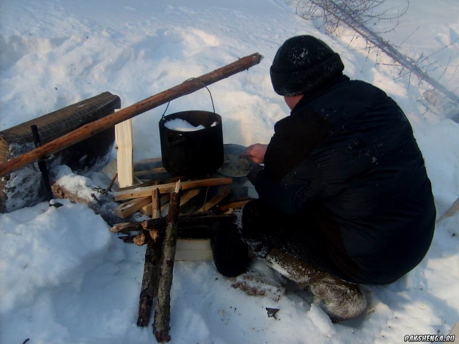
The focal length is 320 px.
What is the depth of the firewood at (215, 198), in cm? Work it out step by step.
Edge pixels: (199, 211), (228, 186)
True size ≈ 39.2 cm
Size in pixels = sqrt((228 - 199)^2 + (211 - 186)^2) = 38 px
Depth = focal length * true size / size in pixels = 320 * 39.2 / 38 = 330.1 cm
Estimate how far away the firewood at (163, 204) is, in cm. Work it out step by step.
Edge pixels: (142, 213), (169, 198)
True size ≈ 30.7 cm
Size in pixels = sqrt((169 - 142)^2 + (213 - 198)^2) = 31 px
Depth = focal length * true size / size in pixels = 320 * 30.7 / 31 = 316.9 cm
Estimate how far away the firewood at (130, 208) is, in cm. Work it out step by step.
Edge pixels: (115, 214), (151, 198)
True size ≈ 38.0 cm
Size in pixels = sqrt((151 - 115)^2 + (214 - 198)^2) = 39 px
Depth = focal length * true size / size in pixels = 320 * 38.0 / 39 = 311.8 cm
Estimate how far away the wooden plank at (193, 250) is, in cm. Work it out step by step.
Edge pixels: (175, 250), (211, 250)
True size ≈ 32.4 cm
Size in pixels = 211 - 175 = 36 px
Depth = focal length * true size / size in pixels = 320 * 32.4 / 36 = 288.0 cm
